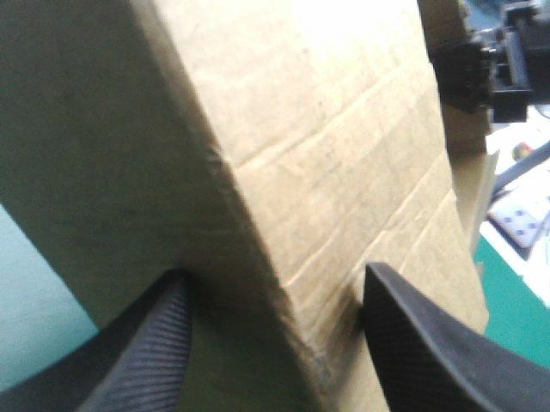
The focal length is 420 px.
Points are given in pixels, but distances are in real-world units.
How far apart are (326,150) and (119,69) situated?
6.1 centimetres

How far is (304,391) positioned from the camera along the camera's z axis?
0.369ft

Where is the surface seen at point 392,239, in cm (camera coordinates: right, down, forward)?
(4.4, 2.0, 15.6)

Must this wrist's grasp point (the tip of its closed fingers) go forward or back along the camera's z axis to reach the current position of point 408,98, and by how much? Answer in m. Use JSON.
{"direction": "forward", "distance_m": 0.066}

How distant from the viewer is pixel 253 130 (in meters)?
0.100

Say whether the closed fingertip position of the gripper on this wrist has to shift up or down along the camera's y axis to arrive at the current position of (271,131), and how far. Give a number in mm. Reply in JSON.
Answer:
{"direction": "up", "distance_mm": 45}

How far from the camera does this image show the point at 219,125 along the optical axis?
91 millimetres

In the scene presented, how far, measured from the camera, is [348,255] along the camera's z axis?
129 mm

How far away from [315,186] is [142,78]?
54 mm

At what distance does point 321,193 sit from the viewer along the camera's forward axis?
12.1 cm

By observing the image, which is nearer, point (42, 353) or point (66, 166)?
point (66, 166)

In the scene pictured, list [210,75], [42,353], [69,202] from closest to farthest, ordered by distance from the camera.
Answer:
[210,75], [69,202], [42,353]

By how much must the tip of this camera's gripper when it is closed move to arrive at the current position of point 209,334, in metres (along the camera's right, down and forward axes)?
(-0.020, 0.012, 0.005)

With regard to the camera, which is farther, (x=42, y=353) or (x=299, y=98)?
(x=42, y=353)

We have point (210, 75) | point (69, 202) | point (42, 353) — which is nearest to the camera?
point (210, 75)

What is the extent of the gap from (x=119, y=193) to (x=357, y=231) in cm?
7.3

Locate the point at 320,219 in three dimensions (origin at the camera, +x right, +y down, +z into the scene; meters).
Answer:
(0.014, 0.010, 0.119)

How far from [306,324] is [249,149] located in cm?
4.7

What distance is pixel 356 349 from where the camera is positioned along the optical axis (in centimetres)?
12.7

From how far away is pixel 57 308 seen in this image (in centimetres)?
36.1

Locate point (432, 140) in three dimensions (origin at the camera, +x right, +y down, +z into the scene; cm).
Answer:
(7.8, -2.2, 20.7)

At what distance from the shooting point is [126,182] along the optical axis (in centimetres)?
11.0

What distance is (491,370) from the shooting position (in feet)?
0.220

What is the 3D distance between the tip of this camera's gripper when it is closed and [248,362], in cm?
2.1

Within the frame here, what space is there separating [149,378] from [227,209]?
37 millimetres

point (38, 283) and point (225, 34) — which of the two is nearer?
point (225, 34)

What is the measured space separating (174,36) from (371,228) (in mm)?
91
